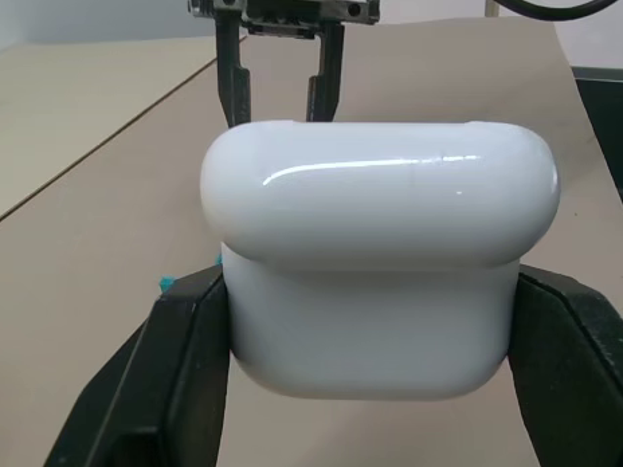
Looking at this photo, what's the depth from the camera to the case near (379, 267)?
Estimated at 77 mm.
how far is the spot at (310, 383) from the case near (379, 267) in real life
Roughly 26 mm.
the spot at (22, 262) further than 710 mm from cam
no
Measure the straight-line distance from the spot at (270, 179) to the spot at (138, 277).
About 216 mm apart.
